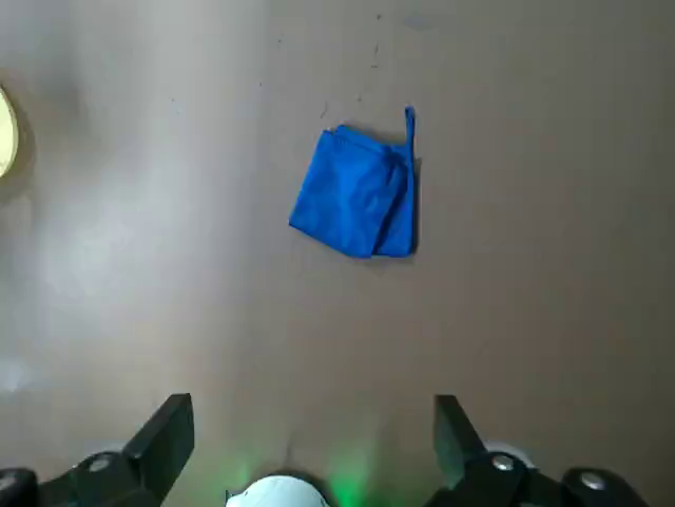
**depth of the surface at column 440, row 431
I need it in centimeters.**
12.8 cm

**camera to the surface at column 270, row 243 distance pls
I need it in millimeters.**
563 mm

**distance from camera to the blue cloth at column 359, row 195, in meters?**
0.517 m

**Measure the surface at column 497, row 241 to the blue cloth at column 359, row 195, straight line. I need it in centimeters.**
19.8 cm

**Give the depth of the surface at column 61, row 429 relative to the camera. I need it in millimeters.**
655 mm

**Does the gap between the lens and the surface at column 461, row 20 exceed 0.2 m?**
yes

